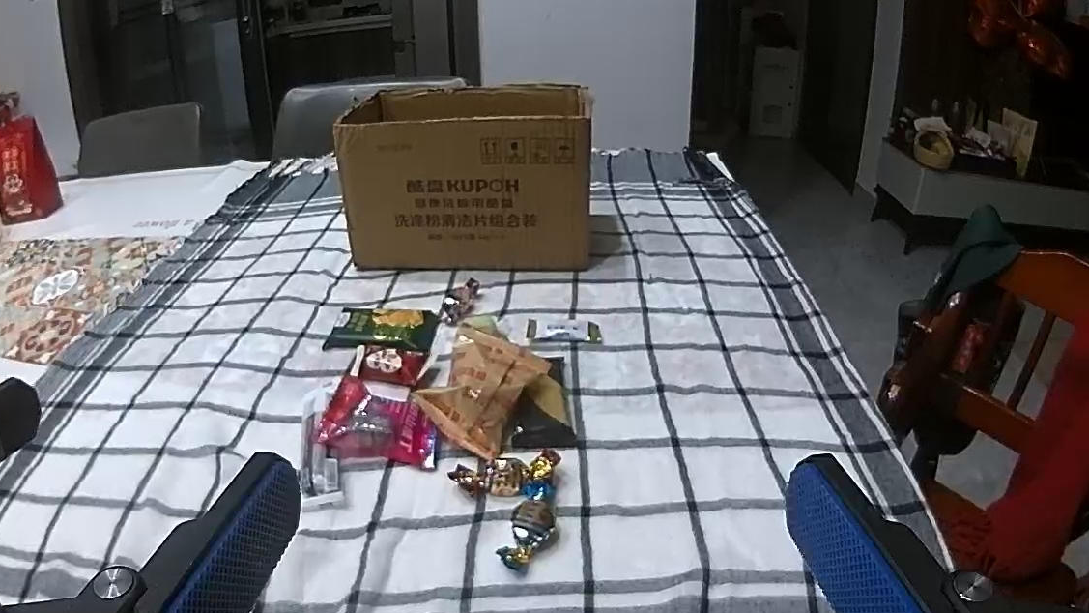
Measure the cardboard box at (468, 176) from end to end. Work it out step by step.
Real size: about 22.8 cm
Opposite edges: (340, 176), (588, 176)
Apparent size = 588 - 340 = 248 px
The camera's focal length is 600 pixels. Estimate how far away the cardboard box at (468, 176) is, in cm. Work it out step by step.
Distance from the camera = focal length * real size / apparent size = 600 * 22.8 / 248 = 55.2 cm
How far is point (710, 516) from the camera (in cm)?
31.3
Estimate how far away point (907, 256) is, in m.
2.14
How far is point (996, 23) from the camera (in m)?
1.84
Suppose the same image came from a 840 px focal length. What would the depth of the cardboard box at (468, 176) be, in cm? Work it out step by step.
Distance from the camera = focal length * real size / apparent size = 840 * 22.8 / 248 = 77.2 cm
